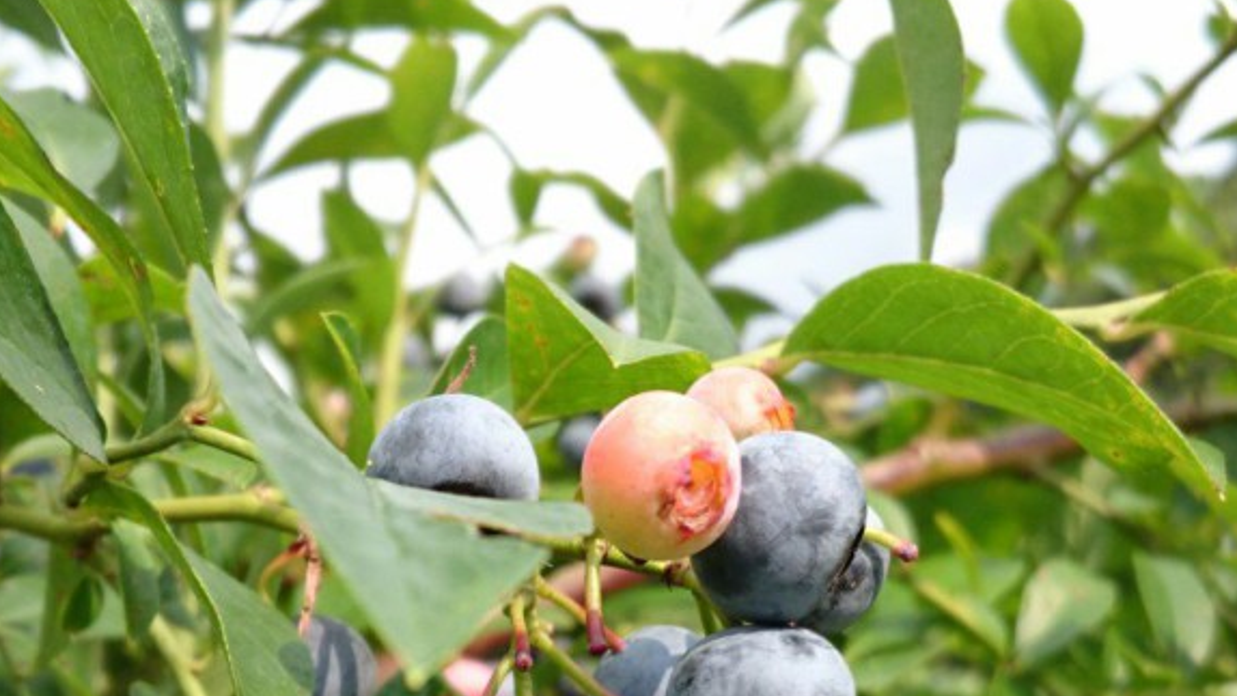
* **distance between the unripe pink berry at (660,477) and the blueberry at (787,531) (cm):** 1.2
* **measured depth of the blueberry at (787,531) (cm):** 16.7
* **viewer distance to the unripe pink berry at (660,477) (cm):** 16.0
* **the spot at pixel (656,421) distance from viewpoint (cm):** 16.1
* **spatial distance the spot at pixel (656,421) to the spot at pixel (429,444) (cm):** 1.7
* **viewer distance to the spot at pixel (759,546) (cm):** 16.8
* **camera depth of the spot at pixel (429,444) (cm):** 16.4
